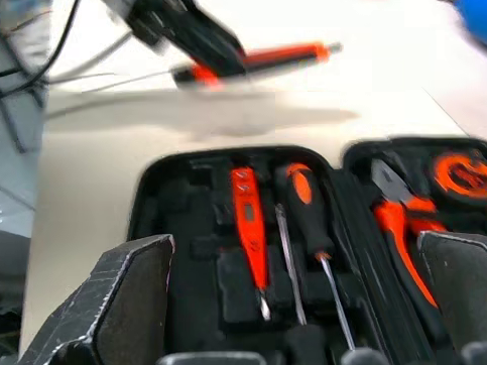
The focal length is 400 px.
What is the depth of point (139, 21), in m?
0.302
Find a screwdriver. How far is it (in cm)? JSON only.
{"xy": [249, 217], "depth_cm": 26.6}
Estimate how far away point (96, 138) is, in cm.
32.2
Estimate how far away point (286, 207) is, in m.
0.282
